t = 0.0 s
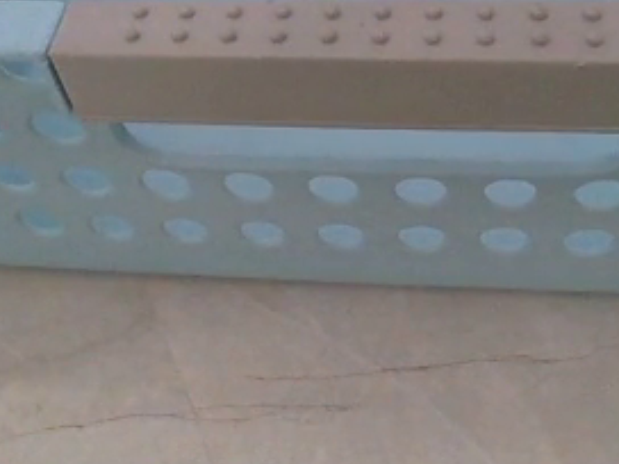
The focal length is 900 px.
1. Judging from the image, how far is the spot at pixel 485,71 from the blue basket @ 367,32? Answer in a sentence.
Between the spot at pixel 485,71 and the blue basket @ 367,32, the distance is 16 millimetres.
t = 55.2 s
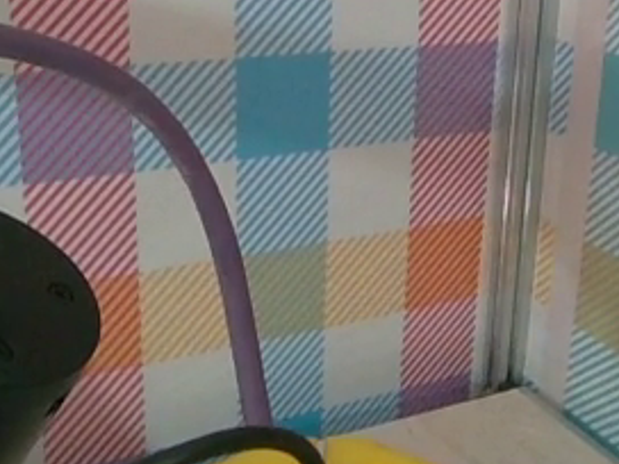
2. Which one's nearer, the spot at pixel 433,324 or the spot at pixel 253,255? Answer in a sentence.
When the spot at pixel 433,324 and the spot at pixel 253,255 are compared by distance to the camera, the closer is the spot at pixel 253,255.
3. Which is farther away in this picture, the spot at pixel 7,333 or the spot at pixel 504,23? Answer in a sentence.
Of the spot at pixel 7,333 and the spot at pixel 504,23, the one sitting further away is the spot at pixel 504,23.
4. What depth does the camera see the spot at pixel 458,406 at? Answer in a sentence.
The distance from the camera to the spot at pixel 458,406 is 870 millimetres.
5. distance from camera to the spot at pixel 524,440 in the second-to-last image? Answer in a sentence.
The camera is separated from the spot at pixel 524,440 in the second-to-last image by 165 millimetres.
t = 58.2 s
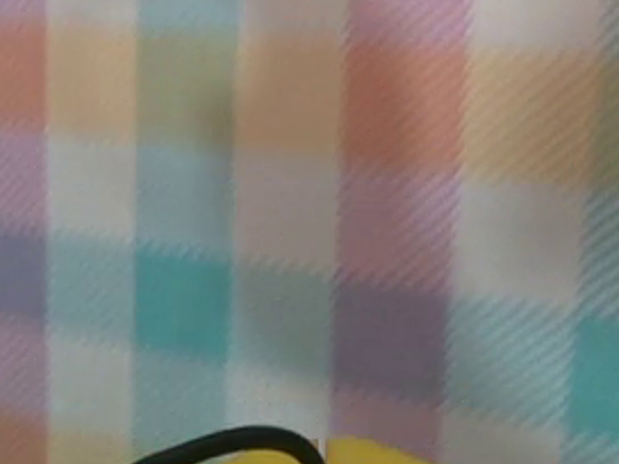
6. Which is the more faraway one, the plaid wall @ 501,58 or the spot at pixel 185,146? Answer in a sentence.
Comparing the plaid wall @ 501,58 with the spot at pixel 185,146, the object at greater depth is the spot at pixel 185,146.
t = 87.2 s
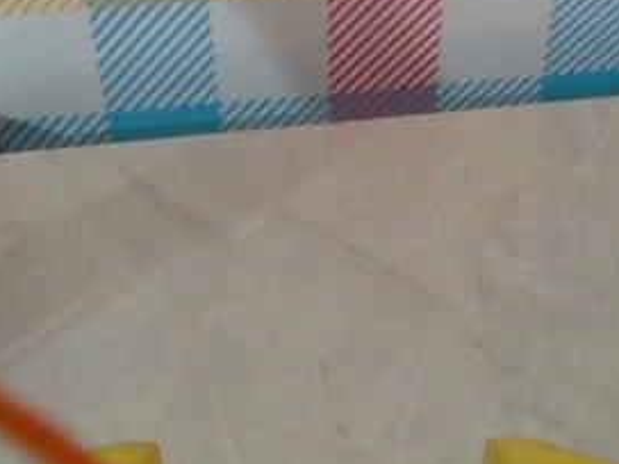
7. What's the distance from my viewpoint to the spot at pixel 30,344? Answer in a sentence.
Along the camera's viewing axis, the spot at pixel 30,344 is 478 millimetres out.
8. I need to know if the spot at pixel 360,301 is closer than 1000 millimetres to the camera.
yep
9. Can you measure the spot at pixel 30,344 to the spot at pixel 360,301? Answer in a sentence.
The real-world distance between the spot at pixel 30,344 and the spot at pixel 360,301 is approximately 177 millimetres.
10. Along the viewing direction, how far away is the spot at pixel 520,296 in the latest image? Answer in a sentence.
Measured from the camera, the spot at pixel 520,296 in the latest image is 496 millimetres away.
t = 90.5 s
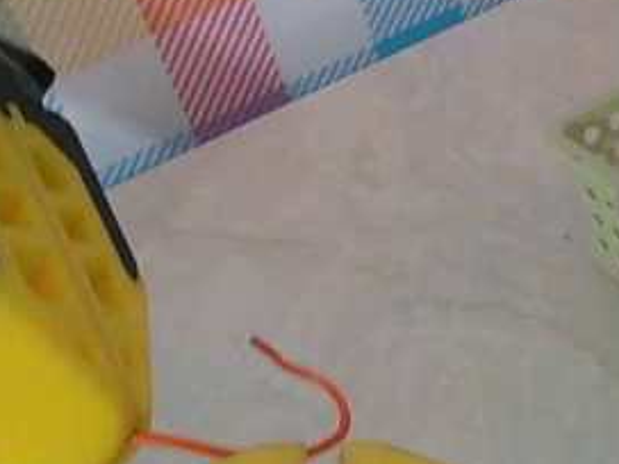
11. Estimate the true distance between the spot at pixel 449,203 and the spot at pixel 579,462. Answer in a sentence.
The distance from the spot at pixel 449,203 to the spot at pixel 579,462 is 197 millimetres.
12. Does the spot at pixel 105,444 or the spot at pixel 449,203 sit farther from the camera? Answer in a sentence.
Given the spot at pixel 105,444 and the spot at pixel 449,203, the farther one from the lens is the spot at pixel 449,203.
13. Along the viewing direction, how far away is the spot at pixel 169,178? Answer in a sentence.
The camera depth at the spot at pixel 169,178 is 657 millimetres.
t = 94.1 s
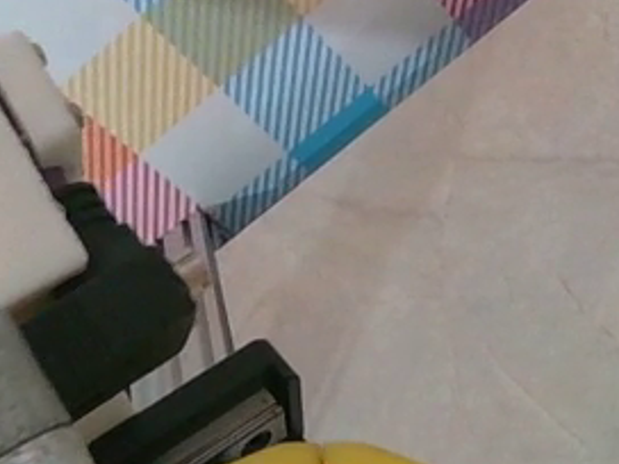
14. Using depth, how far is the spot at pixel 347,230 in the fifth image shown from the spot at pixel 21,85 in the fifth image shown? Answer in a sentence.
A string stretched from the spot at pixel 347,230 in the fifth image shown to the spot at pixel 21,85 in the fifth image shown would measure 377 millimetres.
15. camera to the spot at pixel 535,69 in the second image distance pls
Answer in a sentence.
Seen from the camera, the spot at pixel 535,69 in the second image lies at a depth of 825 millimetres.
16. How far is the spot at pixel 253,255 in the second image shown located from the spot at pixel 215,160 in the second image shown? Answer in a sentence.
distance from the spot at pixel 253,255 in the second image shown to the spot at pixel 215,160 in the second image shown is roughly 97 millimetres
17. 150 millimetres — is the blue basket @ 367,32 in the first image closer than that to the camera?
yep
